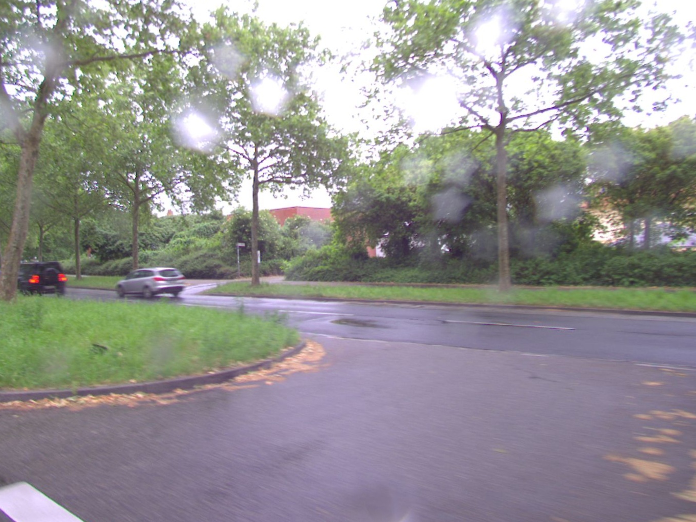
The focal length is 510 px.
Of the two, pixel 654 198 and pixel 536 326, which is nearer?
pixel 536 326

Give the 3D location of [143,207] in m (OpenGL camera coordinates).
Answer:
(-15.27, 3.87, -36.57)

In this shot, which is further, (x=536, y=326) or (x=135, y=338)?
(x=536, y=326)

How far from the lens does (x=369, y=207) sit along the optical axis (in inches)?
1229

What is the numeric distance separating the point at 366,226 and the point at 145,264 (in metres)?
26.0

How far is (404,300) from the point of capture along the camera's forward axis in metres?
19.1

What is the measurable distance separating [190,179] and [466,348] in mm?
26702

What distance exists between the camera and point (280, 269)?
39.5m

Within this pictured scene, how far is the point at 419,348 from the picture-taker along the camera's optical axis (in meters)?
9.97

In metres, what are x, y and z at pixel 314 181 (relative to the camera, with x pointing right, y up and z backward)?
(-1.85, 4.17, -27.39)

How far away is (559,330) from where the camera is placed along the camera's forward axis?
11798mm

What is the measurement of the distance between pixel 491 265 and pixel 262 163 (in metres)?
13.2

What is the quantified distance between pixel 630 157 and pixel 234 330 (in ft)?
52.1

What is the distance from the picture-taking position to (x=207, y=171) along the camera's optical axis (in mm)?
28359

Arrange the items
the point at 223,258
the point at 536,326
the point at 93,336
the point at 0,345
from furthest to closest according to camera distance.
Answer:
the point at 223,258, the point at 536,326, the point at 93,336, the point at 0,345

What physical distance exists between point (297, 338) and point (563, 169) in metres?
18.0

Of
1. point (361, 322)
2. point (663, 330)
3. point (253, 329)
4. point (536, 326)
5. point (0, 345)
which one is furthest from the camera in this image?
point (361, 322)

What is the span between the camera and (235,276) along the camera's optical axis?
119 feet

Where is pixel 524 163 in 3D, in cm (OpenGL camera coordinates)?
(752, 409, -2279)

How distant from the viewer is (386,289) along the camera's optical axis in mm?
22748

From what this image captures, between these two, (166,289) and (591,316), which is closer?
(591,316)

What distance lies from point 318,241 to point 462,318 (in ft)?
104

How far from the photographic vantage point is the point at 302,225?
45.3 meters
